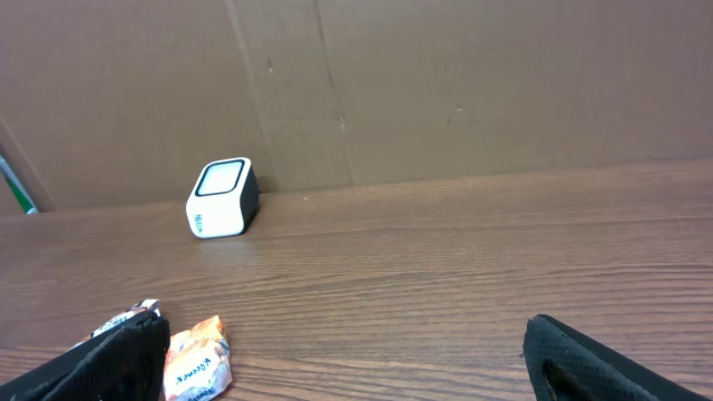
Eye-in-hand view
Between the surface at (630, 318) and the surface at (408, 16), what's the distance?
Approximately 45.0 centimeters

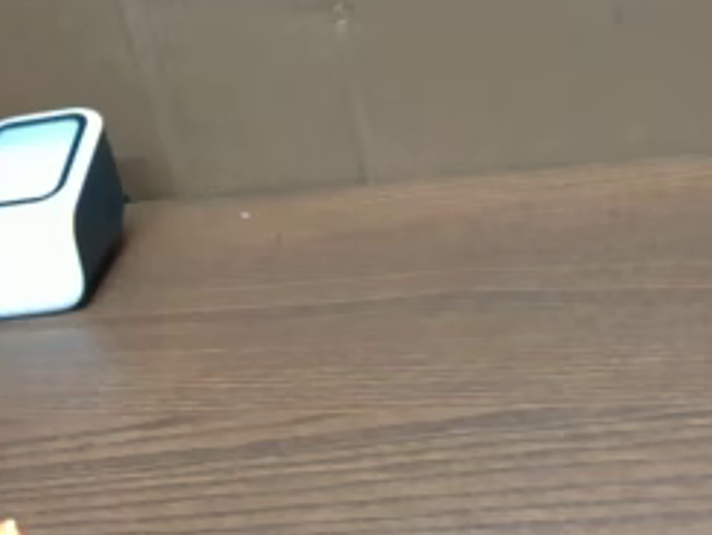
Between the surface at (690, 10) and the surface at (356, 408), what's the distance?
Approximately 32.0 centimeters

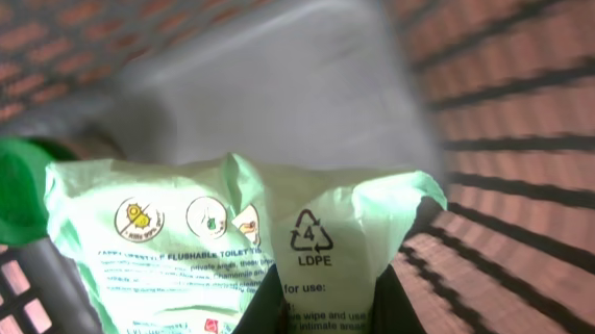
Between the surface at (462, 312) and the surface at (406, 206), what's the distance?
Approximately 15.1 centimeters

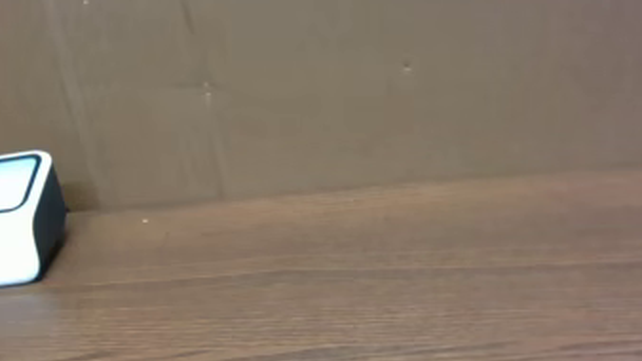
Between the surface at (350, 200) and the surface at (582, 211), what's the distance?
Approximately 19.7 centimeters

